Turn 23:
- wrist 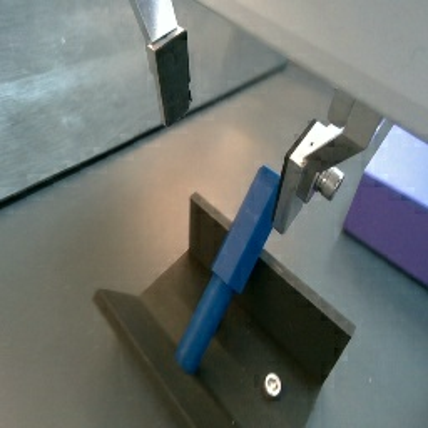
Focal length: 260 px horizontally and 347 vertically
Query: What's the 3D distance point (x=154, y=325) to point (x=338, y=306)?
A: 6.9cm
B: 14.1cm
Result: B
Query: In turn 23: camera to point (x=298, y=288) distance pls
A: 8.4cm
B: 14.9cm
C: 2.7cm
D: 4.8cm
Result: B
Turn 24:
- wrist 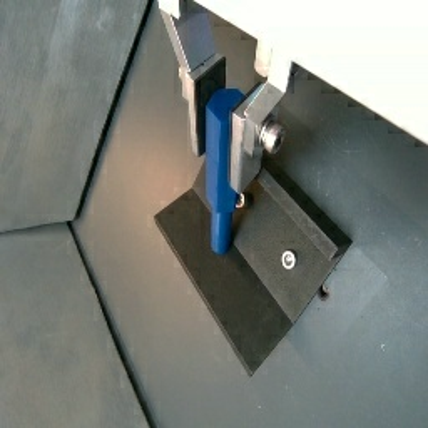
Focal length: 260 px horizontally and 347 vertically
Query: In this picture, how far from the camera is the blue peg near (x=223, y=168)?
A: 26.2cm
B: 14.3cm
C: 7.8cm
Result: B
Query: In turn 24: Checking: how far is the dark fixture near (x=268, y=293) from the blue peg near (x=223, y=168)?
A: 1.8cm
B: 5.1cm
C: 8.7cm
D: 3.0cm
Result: C
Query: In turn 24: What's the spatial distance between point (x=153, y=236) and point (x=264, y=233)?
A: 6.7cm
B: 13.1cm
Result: B
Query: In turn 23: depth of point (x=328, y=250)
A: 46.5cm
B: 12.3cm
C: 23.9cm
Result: C
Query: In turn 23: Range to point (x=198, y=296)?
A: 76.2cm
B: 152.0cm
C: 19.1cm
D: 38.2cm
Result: C
